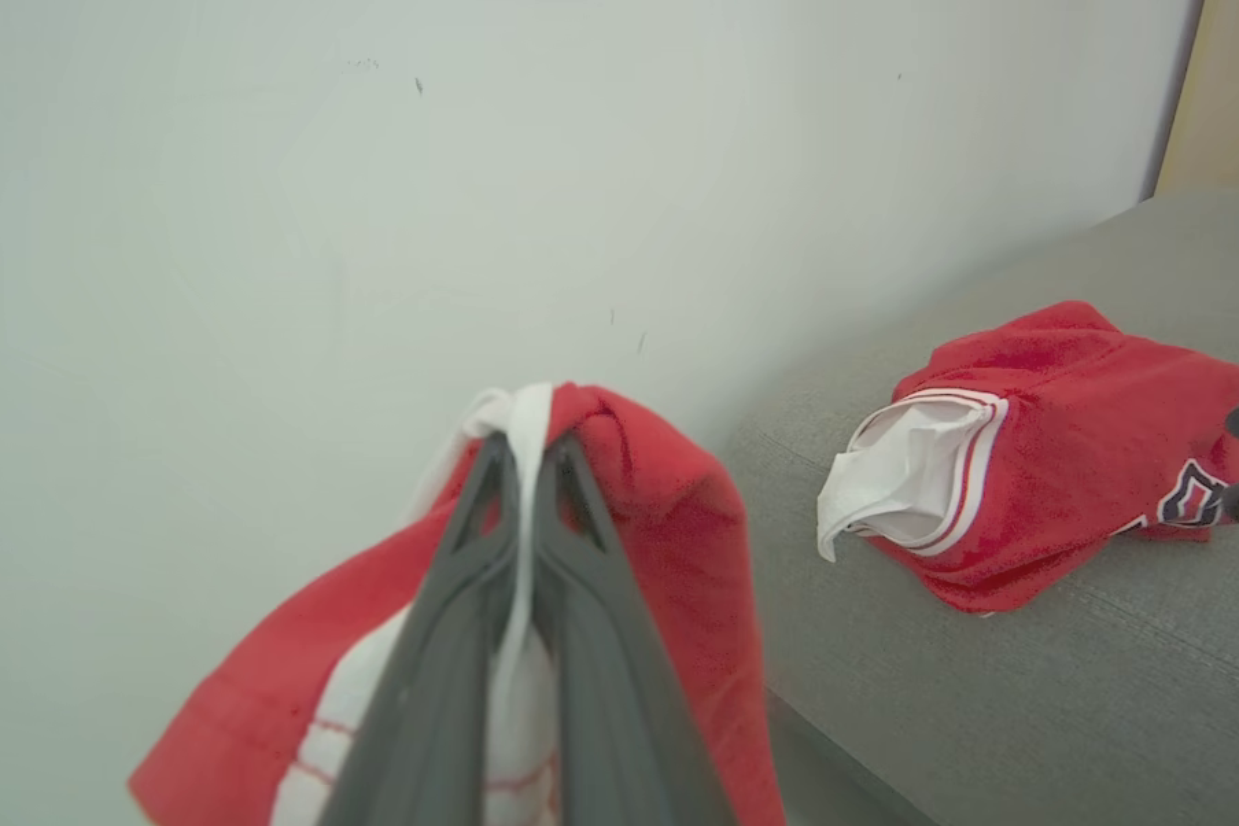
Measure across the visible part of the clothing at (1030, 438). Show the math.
Physical span ≈ 14.6 cm
Opposite edges: (992, 329), (1076, 566)
Span in the image = √((1076 - 992)² + (566 - 329)²) = 251 px
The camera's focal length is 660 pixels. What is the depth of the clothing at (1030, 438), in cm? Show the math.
Distance = focal length × physical span / span in the image = 660 × 14.6 / 251 = 38.4 cm
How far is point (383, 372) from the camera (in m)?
0.492
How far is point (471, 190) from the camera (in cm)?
47.9
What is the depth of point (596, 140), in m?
0.522
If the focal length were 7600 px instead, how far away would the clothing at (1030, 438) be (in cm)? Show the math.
Distance = focal length × physical span / span in the image = 7600 × 14.6 / 251 = 442.1 cm
